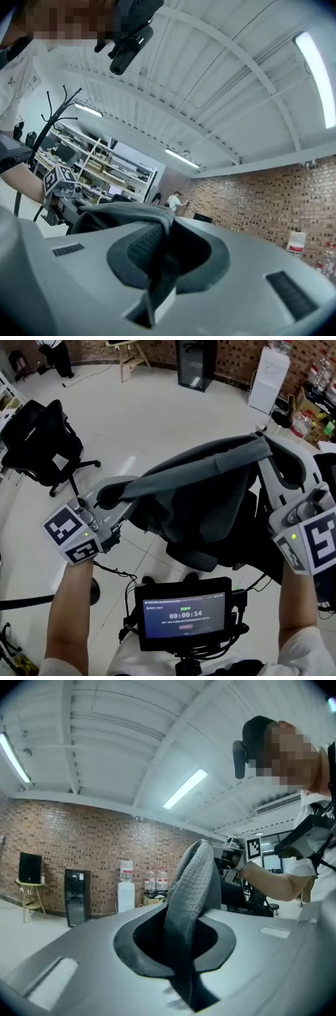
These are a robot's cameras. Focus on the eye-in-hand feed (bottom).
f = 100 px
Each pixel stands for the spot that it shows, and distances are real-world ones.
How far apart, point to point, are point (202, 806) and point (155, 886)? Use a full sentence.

The Euclidean distance from point (202, 806) to point (155, 886) measures 7.9 ft.

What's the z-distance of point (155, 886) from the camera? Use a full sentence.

From where the picture was taken, point (155, 886) is about 6.8 ft away.

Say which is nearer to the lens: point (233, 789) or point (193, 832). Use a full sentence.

Looking at point (233, 789) and point (193, 832), the camera sits closer to point (233, 789).

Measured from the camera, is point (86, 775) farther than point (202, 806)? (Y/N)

N

